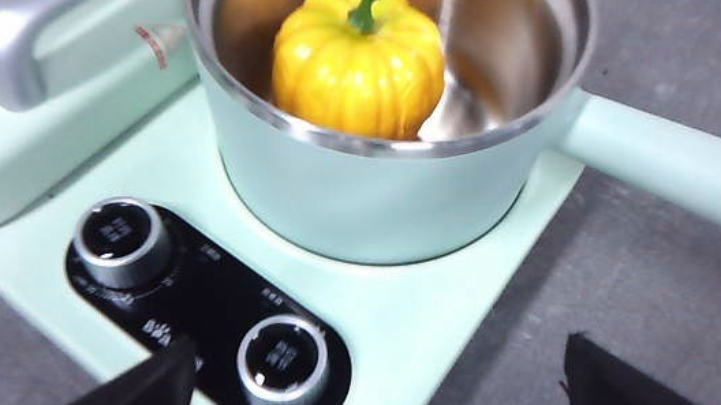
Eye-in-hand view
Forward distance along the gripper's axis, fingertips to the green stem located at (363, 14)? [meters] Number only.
0.174
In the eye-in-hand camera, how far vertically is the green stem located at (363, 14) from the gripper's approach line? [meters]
up: 0.055
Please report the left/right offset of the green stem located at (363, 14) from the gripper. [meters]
left: 0.007
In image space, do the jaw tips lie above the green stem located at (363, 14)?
no
